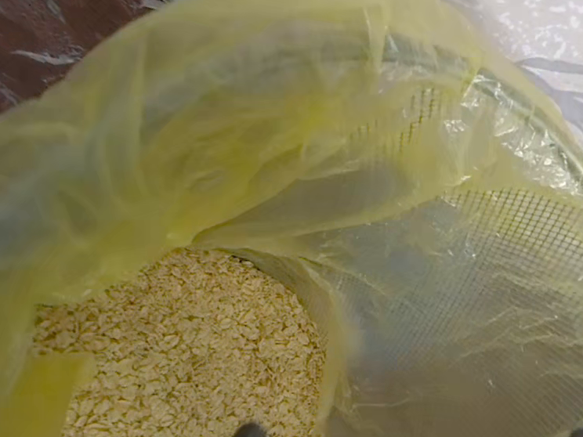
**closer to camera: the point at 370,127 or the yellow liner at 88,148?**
the yellow liner at 88,148

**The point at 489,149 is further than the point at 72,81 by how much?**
approx. 3.2 inches

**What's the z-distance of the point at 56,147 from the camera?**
approx. 3.8 inches

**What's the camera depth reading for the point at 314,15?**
approx. 4.9 inches

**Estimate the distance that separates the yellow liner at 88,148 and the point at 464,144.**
approx. 5.0 inches

